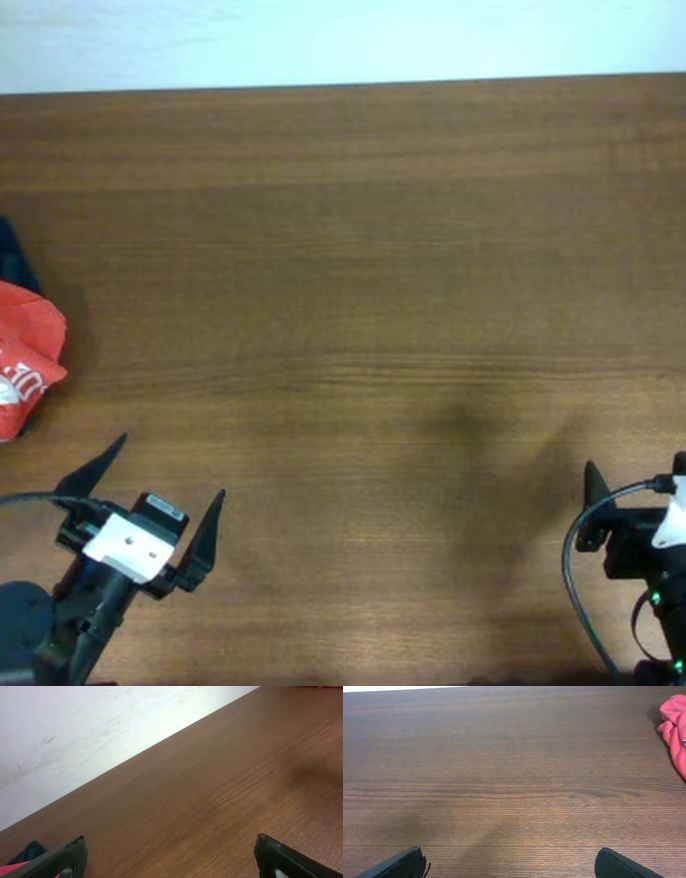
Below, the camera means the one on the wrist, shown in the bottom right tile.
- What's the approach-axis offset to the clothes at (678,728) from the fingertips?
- ~27.8 centimetres
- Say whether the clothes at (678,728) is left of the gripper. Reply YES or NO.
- NO
